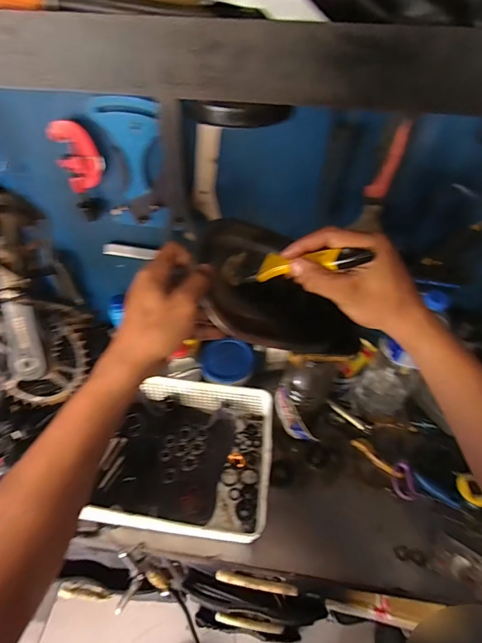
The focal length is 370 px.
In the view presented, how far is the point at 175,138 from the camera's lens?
1.644ft

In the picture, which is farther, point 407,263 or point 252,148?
point 407,263

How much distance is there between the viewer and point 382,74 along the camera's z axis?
25.1 centimetres

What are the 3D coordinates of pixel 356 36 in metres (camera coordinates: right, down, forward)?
(0.075, -0.185, 0.241)

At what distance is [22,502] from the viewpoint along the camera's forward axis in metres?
0.273

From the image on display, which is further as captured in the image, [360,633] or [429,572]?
[360,633]

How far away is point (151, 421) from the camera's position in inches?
28.41

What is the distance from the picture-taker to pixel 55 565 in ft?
0.966

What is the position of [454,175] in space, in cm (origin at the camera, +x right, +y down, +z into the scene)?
(28.0, -19.1, 48.8)

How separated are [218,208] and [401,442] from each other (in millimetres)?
539

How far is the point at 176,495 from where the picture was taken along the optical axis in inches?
24.44

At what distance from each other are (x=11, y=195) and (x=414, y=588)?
74.4cm

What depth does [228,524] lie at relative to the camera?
0.599 meters

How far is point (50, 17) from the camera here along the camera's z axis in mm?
258

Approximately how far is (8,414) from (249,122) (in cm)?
67.1

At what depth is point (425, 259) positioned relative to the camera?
56.5cm

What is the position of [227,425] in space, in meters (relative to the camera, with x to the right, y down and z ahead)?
(-0.026, 0.197, 0.702)

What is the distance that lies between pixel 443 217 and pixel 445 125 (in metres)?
0.118

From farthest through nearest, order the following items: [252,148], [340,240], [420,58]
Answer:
1. [252,148]
2. [340,240]
3. [420,58]

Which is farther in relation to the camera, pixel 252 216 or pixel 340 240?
pixel 252 216

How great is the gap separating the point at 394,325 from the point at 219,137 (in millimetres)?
358

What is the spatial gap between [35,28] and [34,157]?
14.76 inches

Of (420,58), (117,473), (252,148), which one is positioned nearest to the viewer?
(420,58)
